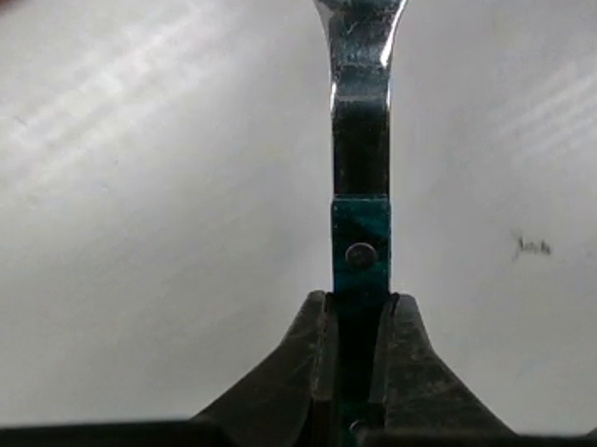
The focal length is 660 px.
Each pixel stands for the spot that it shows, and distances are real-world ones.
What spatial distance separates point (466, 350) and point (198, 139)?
0.337ft

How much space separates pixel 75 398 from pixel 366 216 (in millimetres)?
128

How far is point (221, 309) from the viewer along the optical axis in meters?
0.20

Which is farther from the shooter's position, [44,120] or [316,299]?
[44,120]

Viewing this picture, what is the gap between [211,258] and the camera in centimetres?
19.8

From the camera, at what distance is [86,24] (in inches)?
7.18

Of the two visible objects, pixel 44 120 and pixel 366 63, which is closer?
pixel 366 63

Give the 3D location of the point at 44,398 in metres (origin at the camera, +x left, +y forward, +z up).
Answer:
(0.077, 0.213, -0.054)

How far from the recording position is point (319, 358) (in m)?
0.10

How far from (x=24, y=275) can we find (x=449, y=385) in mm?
150

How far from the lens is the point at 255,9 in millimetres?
179

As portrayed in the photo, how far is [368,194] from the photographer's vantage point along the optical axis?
0.428ft

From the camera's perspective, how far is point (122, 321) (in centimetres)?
20.5

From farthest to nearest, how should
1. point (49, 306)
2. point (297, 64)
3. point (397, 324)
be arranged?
point (49, 306)
point (297, 64)
point (397, 324)

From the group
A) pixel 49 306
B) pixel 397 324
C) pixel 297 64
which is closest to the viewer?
pixel 397 324

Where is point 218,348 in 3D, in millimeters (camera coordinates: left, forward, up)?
(24, 206, -38)

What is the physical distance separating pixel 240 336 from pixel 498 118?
100 mm

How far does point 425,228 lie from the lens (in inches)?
7.59

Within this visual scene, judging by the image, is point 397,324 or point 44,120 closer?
point 397,324

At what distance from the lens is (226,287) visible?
20.0 centimetres

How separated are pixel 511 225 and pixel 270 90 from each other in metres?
0.08

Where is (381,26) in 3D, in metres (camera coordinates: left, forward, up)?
(-0.016, 0.122, 0.037)

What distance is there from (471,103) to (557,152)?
3.0 cm
